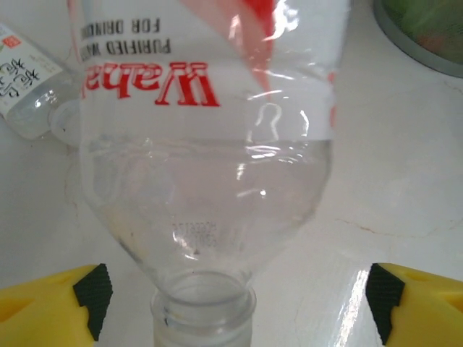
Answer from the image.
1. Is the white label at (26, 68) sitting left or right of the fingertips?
left
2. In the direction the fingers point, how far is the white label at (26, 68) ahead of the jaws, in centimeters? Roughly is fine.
18
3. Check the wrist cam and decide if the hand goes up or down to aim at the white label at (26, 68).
up
